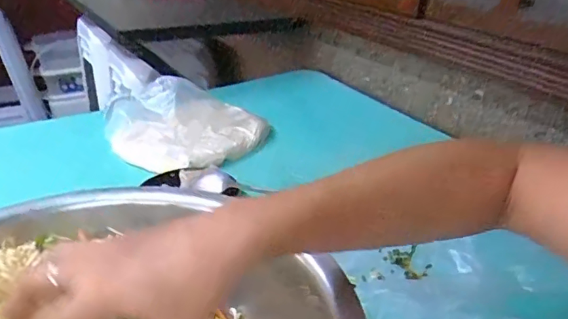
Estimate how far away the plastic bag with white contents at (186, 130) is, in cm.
80.4
